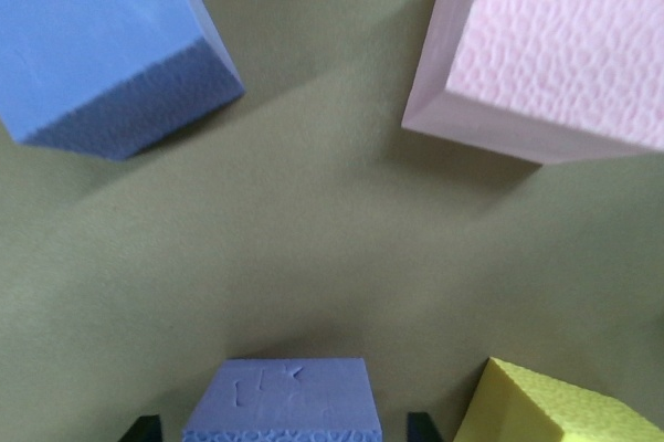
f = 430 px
<question>Which of the purple block located at (282, 435) or the yellow block located at (549, 431) does not have the other one to its right, from the camera's view?</question>
<answer>the yellow block</answer>
<question>If you walked around to the far side and faced the camera, would the yellow block located at (549, 431) be on your right or left relative to the purple block located at (282, 435)?</question>
<answer>left</answer>
